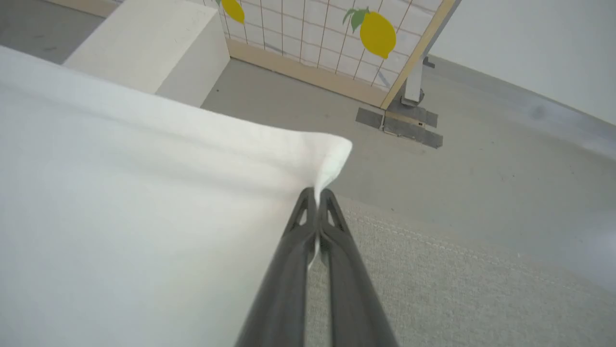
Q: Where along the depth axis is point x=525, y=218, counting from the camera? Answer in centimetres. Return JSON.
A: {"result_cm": 59.7}
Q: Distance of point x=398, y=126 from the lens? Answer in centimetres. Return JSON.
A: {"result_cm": 66.4}
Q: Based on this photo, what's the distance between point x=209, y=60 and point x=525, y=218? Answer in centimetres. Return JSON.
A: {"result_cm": 91.2}
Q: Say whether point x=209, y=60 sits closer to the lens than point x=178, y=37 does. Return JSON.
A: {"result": false}
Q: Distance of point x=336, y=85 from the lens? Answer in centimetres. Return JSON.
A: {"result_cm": 65.4}
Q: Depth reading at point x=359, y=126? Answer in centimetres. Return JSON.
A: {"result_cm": 65.4}
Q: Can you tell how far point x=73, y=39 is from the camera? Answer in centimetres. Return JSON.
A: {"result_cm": 67.7}
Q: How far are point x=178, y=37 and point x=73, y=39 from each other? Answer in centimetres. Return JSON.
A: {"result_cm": 46.0}
